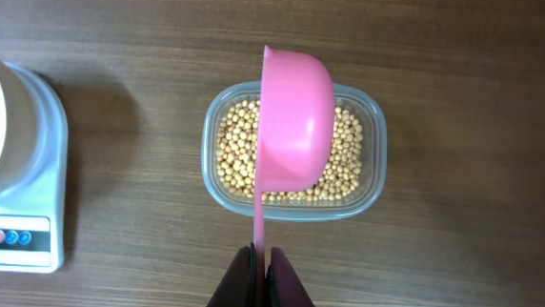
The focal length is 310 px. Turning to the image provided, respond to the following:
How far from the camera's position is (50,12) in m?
0.340

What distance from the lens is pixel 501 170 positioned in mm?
347

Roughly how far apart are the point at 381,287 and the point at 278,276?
1.032ft

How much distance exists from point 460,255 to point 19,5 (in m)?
0.571

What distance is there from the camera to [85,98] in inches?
13.30

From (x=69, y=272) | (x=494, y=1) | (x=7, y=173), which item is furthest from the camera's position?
(x=494, y=1)

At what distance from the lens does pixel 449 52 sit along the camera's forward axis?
35.0 cm

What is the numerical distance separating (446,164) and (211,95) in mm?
270

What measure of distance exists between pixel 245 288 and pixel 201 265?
0.293 metres

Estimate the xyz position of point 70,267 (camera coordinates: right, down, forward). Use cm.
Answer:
(-22.3, 12.6, 33.2)

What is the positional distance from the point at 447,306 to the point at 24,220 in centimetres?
46.1

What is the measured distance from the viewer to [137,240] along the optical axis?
33.5 cm

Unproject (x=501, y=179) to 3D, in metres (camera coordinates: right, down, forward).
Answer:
(0.253, 0.029, 0.347)

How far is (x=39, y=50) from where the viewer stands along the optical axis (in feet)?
1.110

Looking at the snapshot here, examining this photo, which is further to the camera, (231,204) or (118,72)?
(118,72)

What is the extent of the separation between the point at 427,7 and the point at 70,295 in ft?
1.680

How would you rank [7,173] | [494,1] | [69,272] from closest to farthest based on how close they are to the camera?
[7,173] < [69,272] < [494,1]

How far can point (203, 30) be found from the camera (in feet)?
1.128

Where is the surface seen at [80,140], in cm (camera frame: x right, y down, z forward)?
(-21.5, -1.4, 33.6)

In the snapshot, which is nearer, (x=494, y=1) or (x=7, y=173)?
(x=7, y=173)

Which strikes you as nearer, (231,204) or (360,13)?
(231,204)

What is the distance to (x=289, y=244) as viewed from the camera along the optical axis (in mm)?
339

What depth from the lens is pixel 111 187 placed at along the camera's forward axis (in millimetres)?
336
